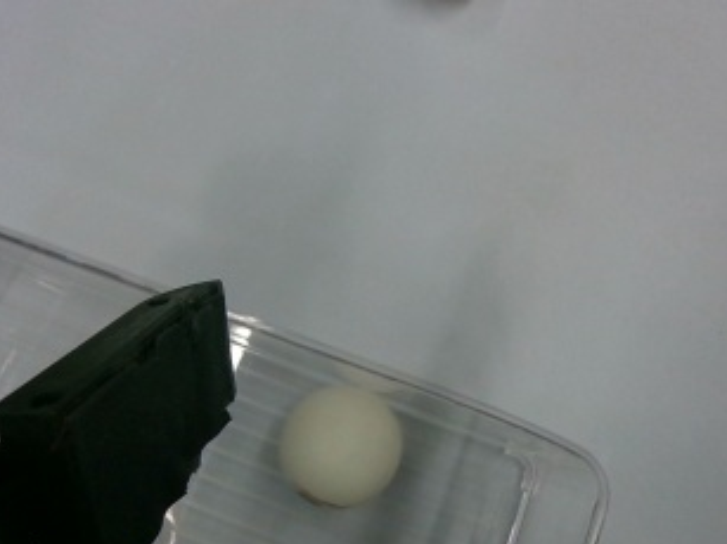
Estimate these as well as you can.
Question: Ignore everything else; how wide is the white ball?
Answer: 39 millimetres or so.

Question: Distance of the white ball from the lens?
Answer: I'd say 166 millimetres.

